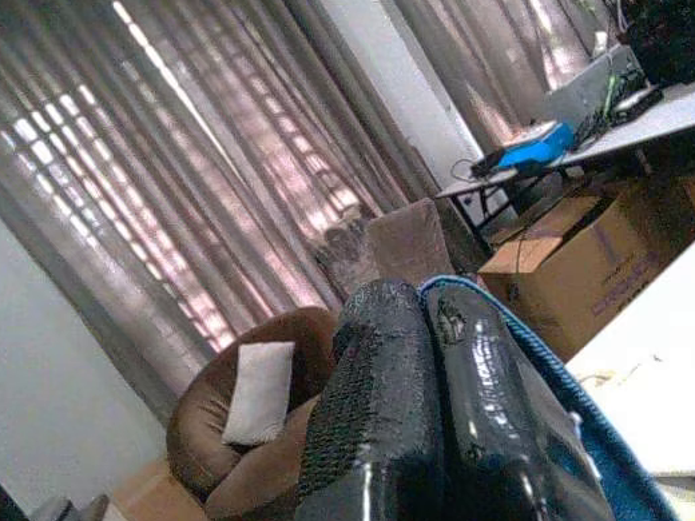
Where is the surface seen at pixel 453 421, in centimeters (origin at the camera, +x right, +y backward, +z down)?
(1.3, -6.4, 1.9)

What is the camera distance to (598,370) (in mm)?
579

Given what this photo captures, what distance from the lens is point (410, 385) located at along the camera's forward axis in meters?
0.064

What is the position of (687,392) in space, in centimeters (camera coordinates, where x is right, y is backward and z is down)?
(30.4, -46.9, 11.8)

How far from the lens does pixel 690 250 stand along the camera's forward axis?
732mm

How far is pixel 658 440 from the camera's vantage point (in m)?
0.421

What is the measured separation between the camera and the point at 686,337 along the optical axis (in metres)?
0.580

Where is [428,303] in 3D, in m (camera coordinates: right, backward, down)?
(0.013, -0.086, 0.007)

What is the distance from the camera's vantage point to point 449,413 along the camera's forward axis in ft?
0.214

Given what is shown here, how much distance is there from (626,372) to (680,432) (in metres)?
0.134

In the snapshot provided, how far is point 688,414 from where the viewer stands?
1.404ft

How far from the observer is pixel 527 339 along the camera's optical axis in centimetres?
9.7

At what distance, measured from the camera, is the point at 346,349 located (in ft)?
0.245
